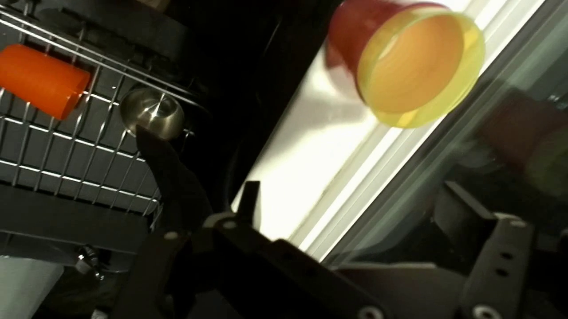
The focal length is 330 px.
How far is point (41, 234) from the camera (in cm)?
50.1
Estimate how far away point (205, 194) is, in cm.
39.1
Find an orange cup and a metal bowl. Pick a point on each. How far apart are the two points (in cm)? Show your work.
Orange cup: pixel (42, 82), depth ≈ 40.2 cm
Metal bowl: pixel (153, 111), depth ≈ 49.0 cm
Offset in the image plane ≈ 10.3 cm
Depth offset = 49.0 − 40.2 = 8.8 cm
Distance = √(offset in the image plane² + depth offset²) = √(10.3² + 8.8²) = 13.5 cm
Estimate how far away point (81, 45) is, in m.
0.411
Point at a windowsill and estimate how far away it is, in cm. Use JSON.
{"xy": [306, 177], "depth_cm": 37.7}
